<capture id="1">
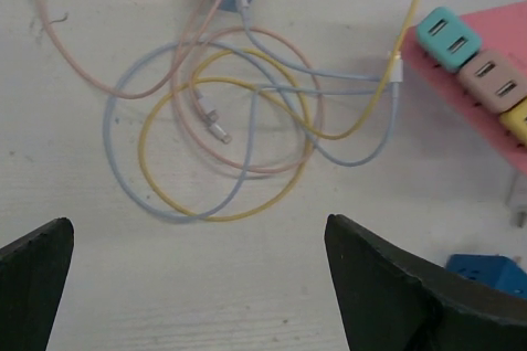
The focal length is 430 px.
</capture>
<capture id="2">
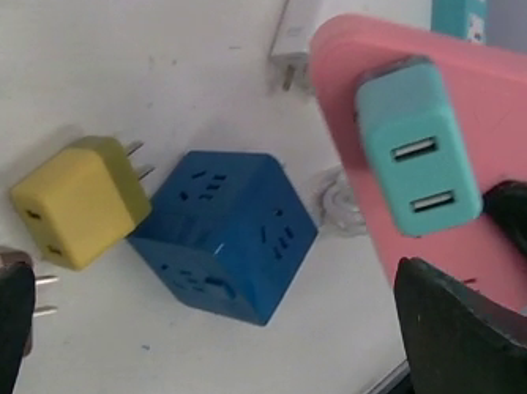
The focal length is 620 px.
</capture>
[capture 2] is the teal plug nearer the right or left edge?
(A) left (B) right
B

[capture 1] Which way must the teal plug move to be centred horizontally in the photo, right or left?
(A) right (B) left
B

